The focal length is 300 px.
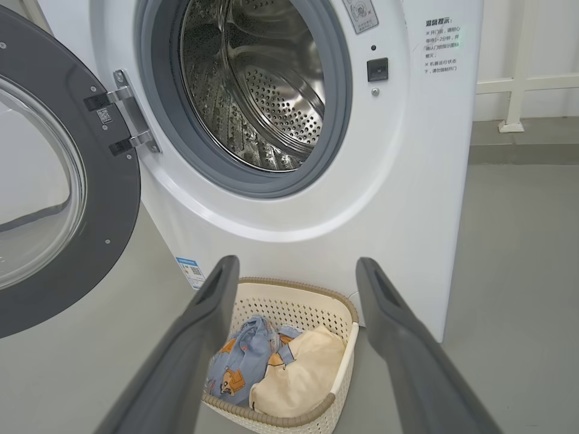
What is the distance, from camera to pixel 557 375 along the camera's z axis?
0.42 m

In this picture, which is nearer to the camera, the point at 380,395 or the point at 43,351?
the point at 380,395

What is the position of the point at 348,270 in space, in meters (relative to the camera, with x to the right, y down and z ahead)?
(0.095, 0.085, 0.473)

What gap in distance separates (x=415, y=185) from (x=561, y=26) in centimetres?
91.6

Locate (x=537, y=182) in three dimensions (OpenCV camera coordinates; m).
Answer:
(0.705, -0.098, 0.825)

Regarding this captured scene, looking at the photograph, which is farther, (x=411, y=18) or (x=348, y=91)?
(x=348, y=91)

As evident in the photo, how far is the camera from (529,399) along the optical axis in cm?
40.6

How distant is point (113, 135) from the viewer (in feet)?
1.49

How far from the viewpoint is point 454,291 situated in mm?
580

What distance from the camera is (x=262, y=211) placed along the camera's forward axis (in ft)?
1.68

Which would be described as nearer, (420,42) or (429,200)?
(420,42)

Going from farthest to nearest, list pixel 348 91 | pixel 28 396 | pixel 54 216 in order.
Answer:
pixel 28 396
pixel 54 216
pixel 348 91

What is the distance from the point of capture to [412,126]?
311 mm

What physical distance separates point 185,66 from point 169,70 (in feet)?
0.12

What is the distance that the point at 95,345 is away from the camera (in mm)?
675

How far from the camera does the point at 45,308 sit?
44.7 cm

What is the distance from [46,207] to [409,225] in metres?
0.51

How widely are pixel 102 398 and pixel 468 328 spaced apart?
0.69m

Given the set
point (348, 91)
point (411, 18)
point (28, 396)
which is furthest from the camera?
point (28, 396)

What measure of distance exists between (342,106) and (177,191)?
0.35 meters

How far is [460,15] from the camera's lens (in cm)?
24.3

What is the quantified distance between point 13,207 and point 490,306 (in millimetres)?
796

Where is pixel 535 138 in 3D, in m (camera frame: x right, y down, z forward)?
(0.761, -0.242, 0.897)
